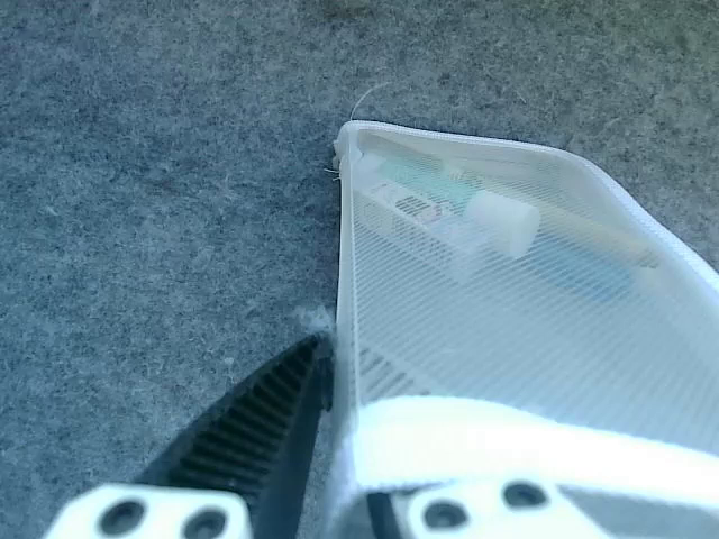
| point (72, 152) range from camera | 257 mm. |
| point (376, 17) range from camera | 272 mm. |
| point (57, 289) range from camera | 250 mm. |
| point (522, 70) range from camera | 273 mm. |
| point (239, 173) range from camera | 260 mm. |
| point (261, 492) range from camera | 83 mm. |
